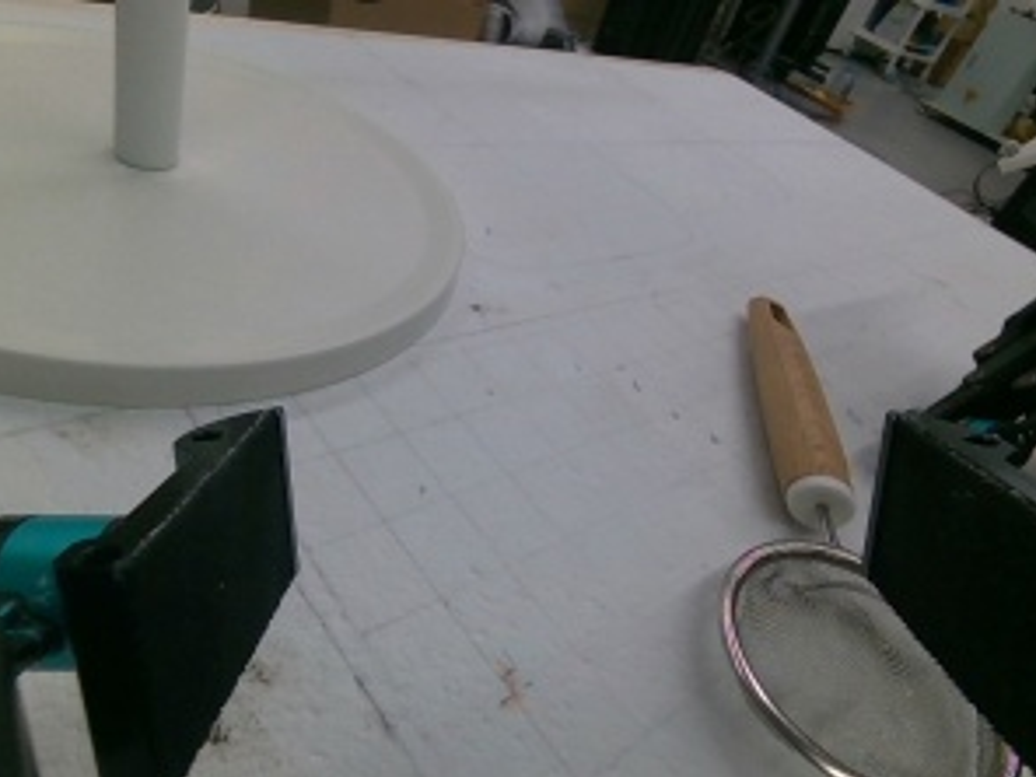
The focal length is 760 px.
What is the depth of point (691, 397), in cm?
26.0
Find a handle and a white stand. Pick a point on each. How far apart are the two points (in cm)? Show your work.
Handle: pixel (803, 439), depth ≈ 23.2 cm
White stand: pixel (40, 271), depth ≈ 18.9 cm
Offset in the image plane ≈ 21.2 cm
Depth offset = 23.2 − 18.9 = 4.3 cm
Total distance = √(offset in the image plane² + depth offset²) = √(21.2² + 4.3²) = 21.6 cm
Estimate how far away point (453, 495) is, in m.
0.191
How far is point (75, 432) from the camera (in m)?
0.169
